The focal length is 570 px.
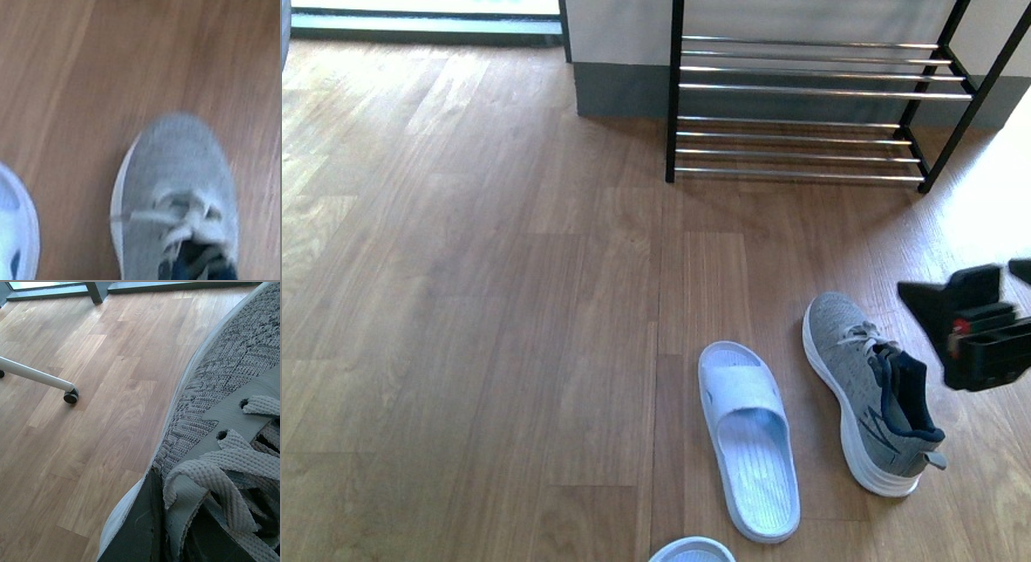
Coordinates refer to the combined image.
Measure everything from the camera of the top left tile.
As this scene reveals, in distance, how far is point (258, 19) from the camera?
0.599 meters

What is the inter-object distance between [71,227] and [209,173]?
0.402 ft

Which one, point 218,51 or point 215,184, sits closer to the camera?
point 215,184

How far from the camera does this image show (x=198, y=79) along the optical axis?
0.557 meters

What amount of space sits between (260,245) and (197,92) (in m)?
0.150

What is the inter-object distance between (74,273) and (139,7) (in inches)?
11.04

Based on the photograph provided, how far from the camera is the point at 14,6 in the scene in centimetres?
57.1

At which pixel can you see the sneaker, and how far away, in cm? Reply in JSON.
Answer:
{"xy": [177, 202], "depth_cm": 41.8}

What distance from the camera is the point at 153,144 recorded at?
18.33 inches

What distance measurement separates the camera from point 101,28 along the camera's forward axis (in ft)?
1.866

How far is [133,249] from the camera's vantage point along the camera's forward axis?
41.4 cm

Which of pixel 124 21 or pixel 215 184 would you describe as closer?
pixel 215 184

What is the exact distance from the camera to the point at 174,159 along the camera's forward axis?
1.496 ft

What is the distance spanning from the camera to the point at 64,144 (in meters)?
0.510

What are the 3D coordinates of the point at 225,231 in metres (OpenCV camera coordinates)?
(0.060, 0.066, 0.428)

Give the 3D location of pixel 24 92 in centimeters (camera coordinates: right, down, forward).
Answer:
(-10.9, -4.5, 52.8)

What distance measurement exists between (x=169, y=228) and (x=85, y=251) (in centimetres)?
10.7
